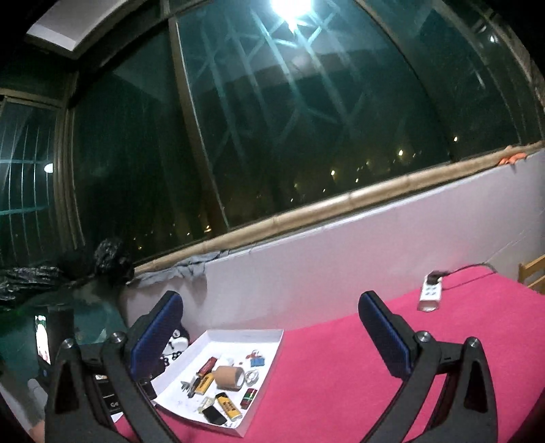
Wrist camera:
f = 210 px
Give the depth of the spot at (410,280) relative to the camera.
46.8 centimetres
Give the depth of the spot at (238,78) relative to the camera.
68.7 centimetres
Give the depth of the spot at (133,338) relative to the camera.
6.3 centimetres
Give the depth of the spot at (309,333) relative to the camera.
48.8 centimetres
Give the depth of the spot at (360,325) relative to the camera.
43.6 centimetres
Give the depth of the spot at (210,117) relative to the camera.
72.0 centimetres
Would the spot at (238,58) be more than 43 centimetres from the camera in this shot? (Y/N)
Y
